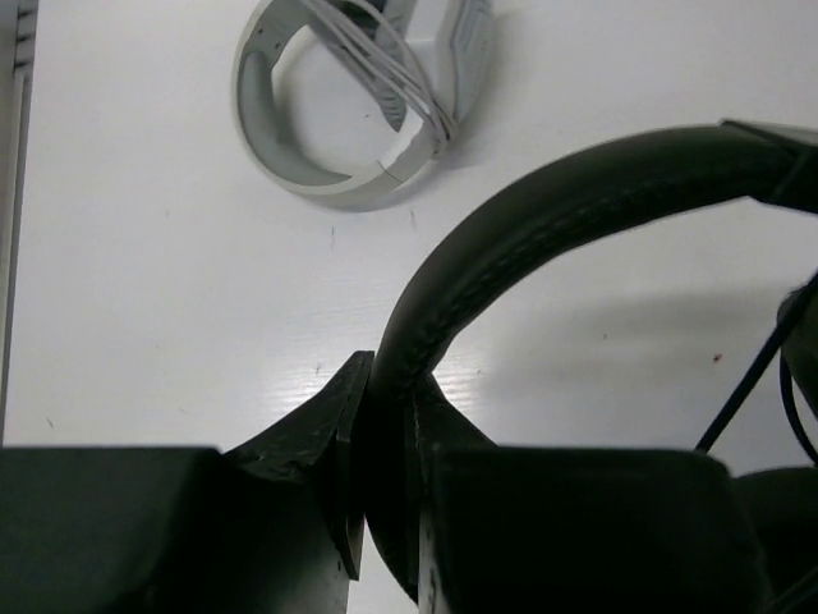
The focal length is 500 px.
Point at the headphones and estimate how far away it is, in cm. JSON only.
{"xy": [447, 32], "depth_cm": 29.9}
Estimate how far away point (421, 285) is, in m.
0.099
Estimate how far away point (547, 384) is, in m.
0.340
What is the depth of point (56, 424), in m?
0.417
